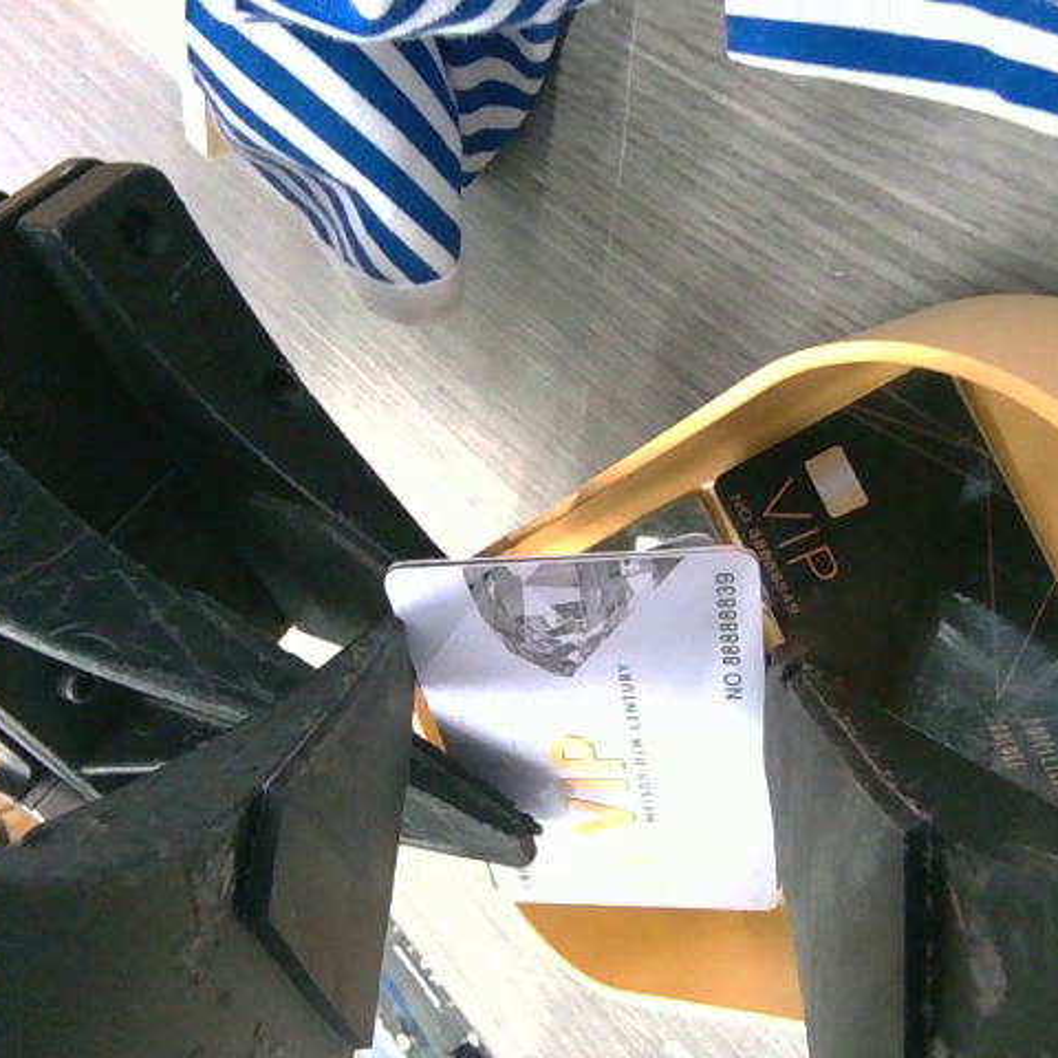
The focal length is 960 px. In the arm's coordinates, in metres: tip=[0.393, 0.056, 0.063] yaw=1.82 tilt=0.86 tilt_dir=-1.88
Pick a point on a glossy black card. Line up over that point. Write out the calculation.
Glossy black card: at (918, 605)
Where the gripper would land: (592, 656)
Offset right in the picture ~ 0.031 m
Offset up in the picture ~ 0.003 m
Picture right, in the arm's axes = (cos(yaw), sin(yaw)) = (cos(1.82), sin(1.82)) = (-0.247, 0.969)
Picture up, in the arm's axes = (-sin(yaw), cos(yaw)) = (-0.969, -0.247)
Move = offset right * picture right + offset up * picture up = 0.031 * (-0.247, 0.969) + 0.003 * (-0.969, -0.247) = (-0.011, 0.029) m
Target = tip + move = (0.393, 0.056) + (-0.011, 0.029) = (0.382, 0.085) m
Distance to move = sqrt((-0.011)**2 + 0.029**2) = 0.031 m
Lined up already (within 0.02 m)? 0.031 >= 0.02, so no
